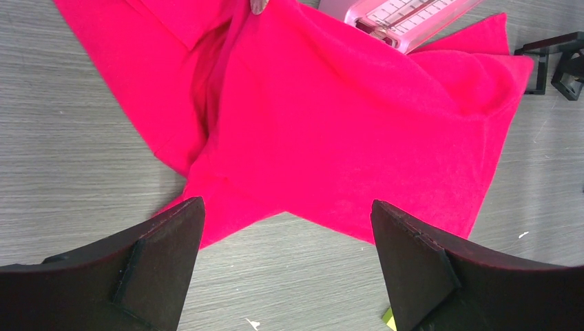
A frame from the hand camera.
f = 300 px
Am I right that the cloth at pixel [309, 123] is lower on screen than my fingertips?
No.
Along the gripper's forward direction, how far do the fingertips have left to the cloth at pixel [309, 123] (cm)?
15.9 centimetres from the fingertips.
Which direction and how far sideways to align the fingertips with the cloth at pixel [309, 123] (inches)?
About 0.9 inches to the right, I think.
